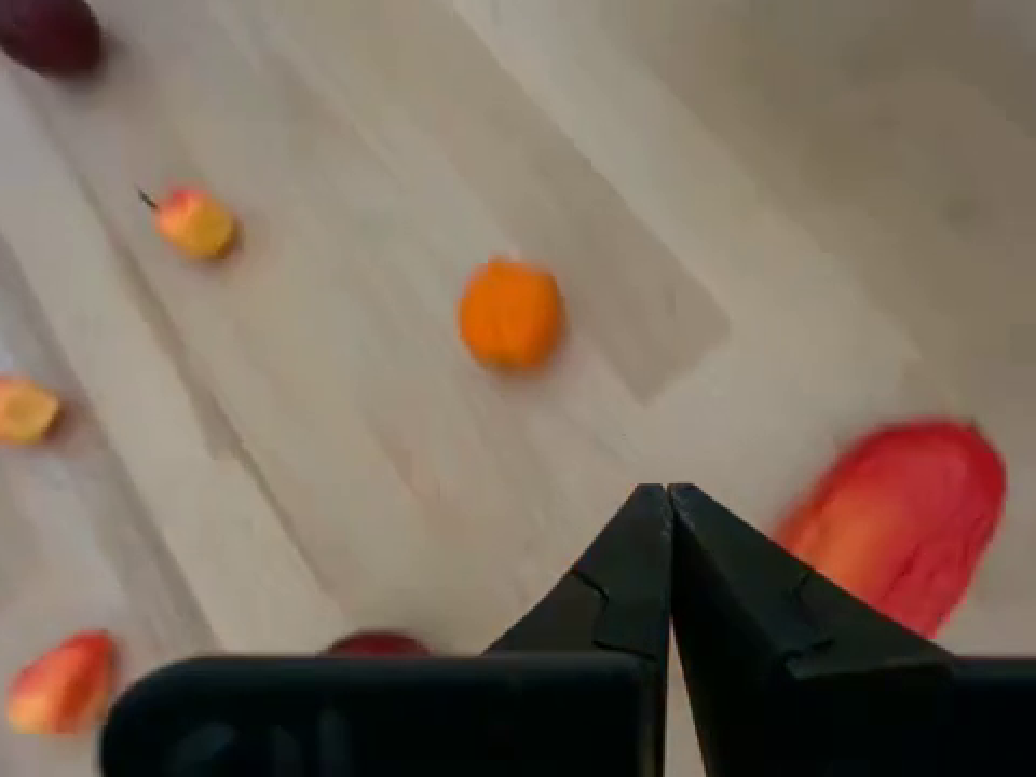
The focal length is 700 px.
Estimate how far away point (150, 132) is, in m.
0.332
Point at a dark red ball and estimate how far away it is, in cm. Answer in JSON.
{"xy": [46, 33], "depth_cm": 31.7}
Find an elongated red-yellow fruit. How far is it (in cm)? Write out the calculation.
Position in the image: (61, 687)
Edges: (61, 644), (61, 732)
Span in pixels = 732 - 644 = 88 px
Physical span: about 3.1 cm
Depth = focal length * physical span / span in pixels = 700 * 3.1 / 88 = 24.7 cm
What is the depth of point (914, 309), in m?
0.268
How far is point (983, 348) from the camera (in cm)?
26.1
